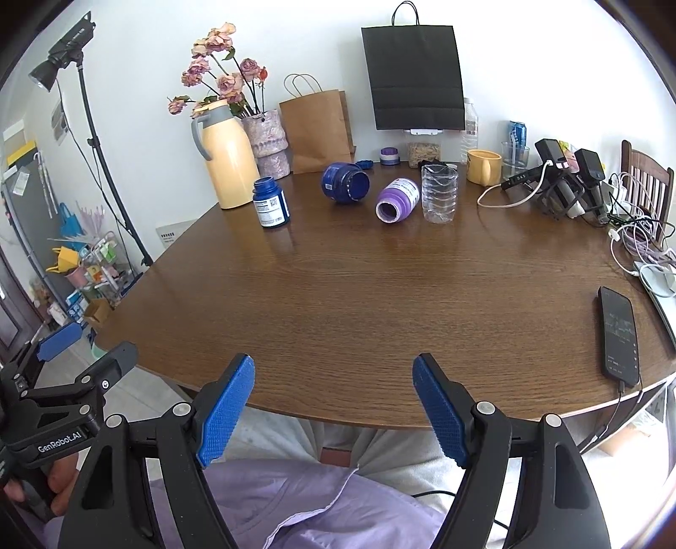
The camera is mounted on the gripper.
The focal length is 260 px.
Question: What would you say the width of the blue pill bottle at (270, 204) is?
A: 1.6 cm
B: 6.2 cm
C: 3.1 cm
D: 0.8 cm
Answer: B

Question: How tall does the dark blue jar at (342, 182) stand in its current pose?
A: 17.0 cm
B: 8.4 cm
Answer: B

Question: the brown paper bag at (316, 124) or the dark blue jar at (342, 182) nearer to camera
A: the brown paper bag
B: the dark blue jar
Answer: B

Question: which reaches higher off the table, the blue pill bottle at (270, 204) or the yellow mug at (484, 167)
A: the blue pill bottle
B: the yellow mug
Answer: A

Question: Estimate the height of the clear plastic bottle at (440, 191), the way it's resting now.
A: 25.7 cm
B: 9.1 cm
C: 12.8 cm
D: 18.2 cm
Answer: B

